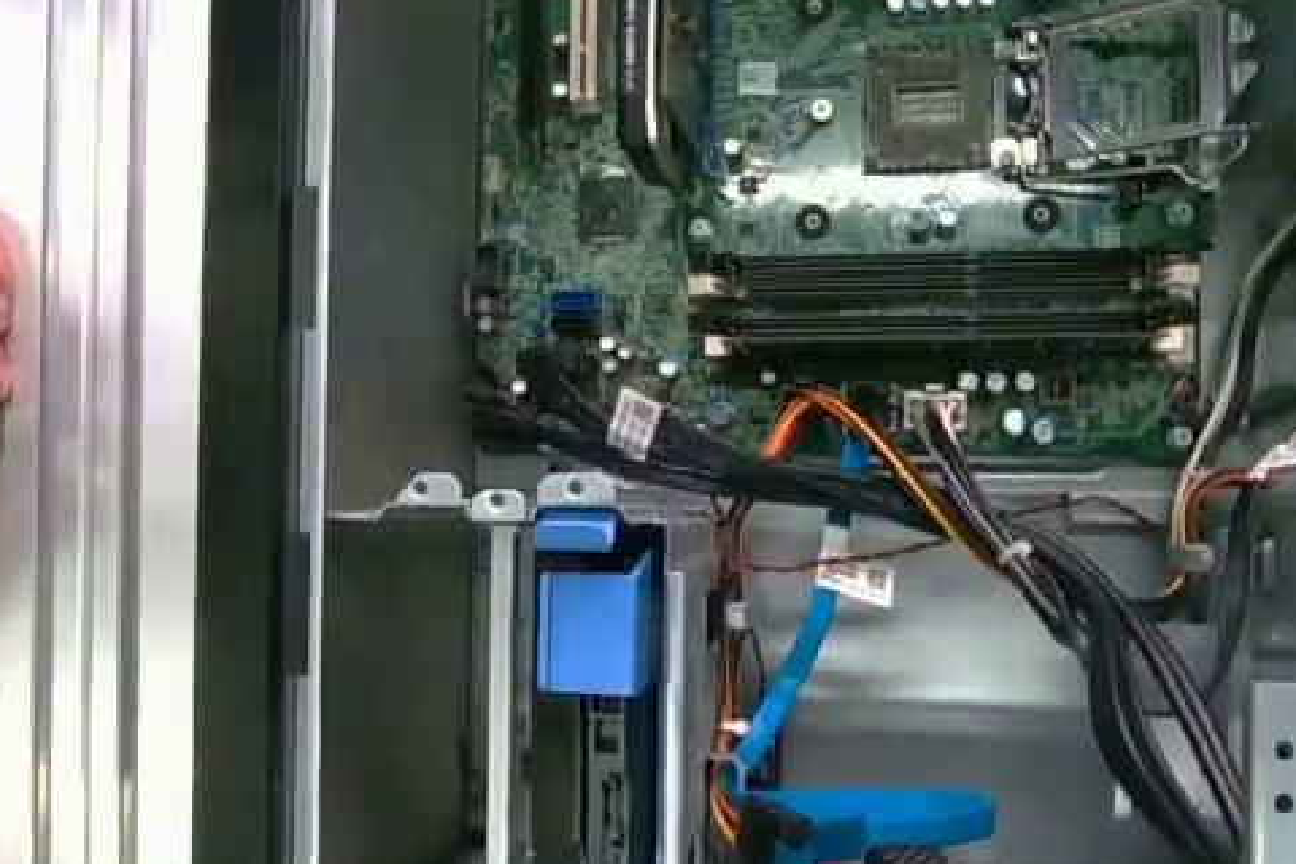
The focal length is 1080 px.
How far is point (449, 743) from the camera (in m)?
0.371
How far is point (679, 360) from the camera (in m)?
0.374
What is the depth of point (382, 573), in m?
0.313
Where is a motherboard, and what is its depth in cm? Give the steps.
Location: (843, 114)
Endpoints: (484, 143), (1200, 143)
Span in pixels = 1200 - 484 = 716 px
Real span ~ 24.1 cm
Depth = focal length * real span / span in pixels = 1080 * 24.1 / 716 = 36.4 cm
